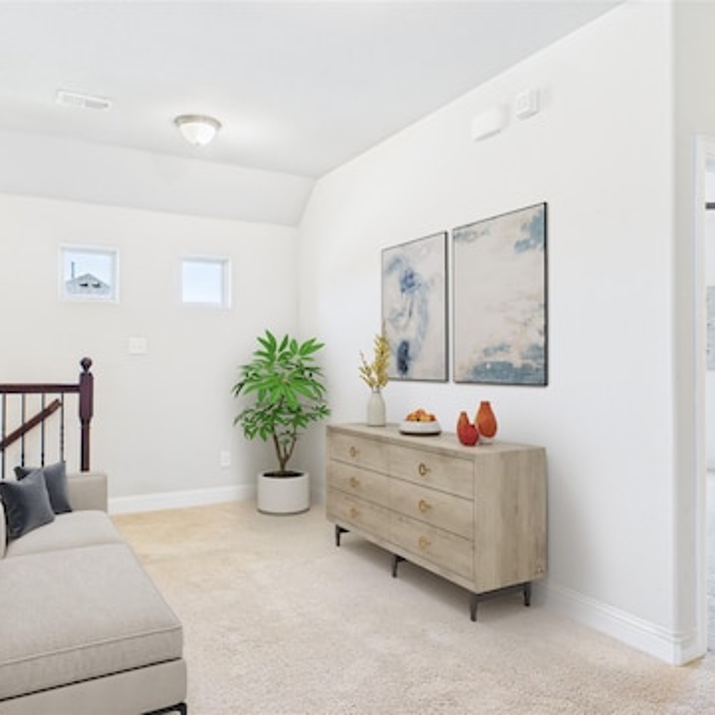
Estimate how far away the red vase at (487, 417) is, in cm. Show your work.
Opposite edges: (480, 401), (492, 439)
Actual size ≈ 21.0 cm
Size in pixels = √((492 - 480)² + (439 - 401)²) = 40 px
Focal length ≈ 630 px
Distance from the camera = focal length · actual size / size in pixels = 630 · 21.0 / 40 = 330.8 cm
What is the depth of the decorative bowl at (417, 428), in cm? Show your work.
Opposite edges: (398, 428), (442, 428)
Actual size ≈ 25.2 cm
Size in pixels = 442 - 398 = 44 px
Distance from the camera = focal length · actual size / size in pixels = 630 · 25.2 / 44 = 360.8 cm
